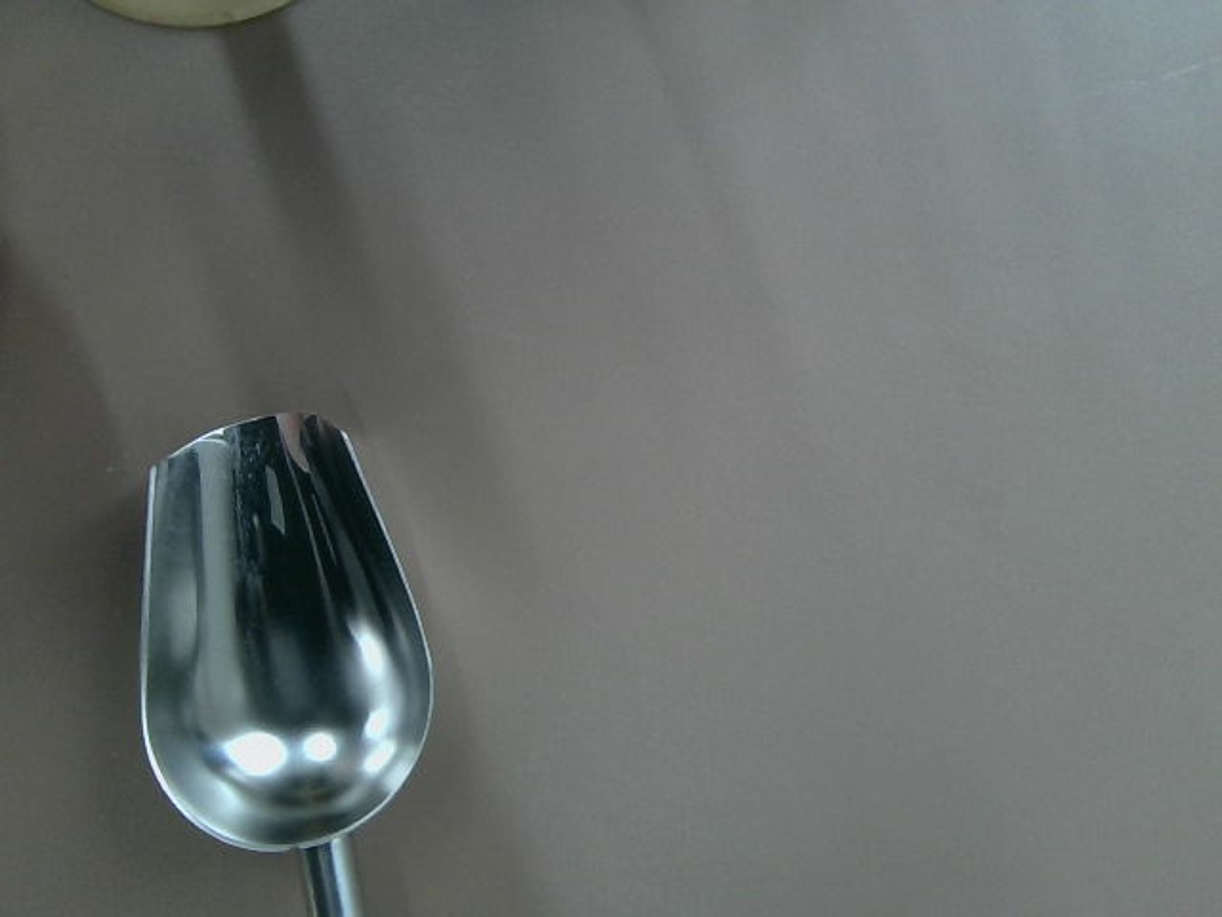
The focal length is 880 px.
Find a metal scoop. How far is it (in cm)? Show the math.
Pixel: (287, 673)
Edges: (286, 415), (286, 847)
Apparent size = 847 − 415 = 432 px
True size ≈ 14.8 cm
Distance from the camera = focal length × true size / apparent size = 880 × 14.8 / 432 = 30.1 cm
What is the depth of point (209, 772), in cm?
29.8
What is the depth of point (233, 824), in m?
0.29
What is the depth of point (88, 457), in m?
0.33
